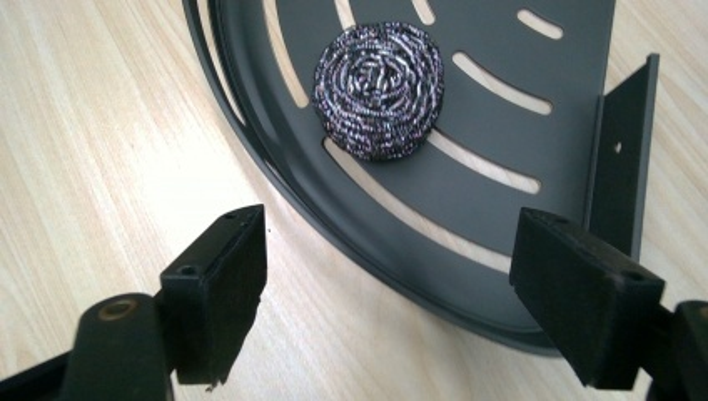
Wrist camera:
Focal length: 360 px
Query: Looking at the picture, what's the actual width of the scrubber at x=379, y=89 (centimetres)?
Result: 5.5 cm
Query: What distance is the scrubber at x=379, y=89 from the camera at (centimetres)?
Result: 14.8 cm
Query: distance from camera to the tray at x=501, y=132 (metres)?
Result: 0.181 m
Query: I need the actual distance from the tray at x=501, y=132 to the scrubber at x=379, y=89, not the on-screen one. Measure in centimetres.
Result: 7.2 cm
